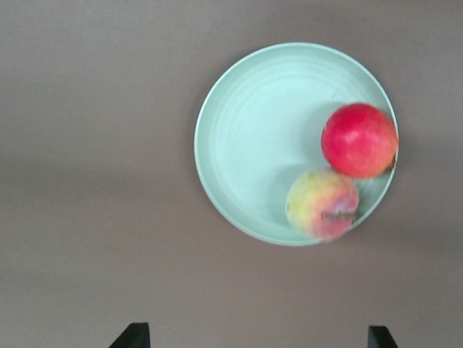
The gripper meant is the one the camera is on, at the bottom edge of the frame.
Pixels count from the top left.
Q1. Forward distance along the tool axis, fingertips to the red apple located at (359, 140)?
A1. 21.5 cm

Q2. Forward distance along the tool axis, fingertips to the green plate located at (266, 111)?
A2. 27.4 cm

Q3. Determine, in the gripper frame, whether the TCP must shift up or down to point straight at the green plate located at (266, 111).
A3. up

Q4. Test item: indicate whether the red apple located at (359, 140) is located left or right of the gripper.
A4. right

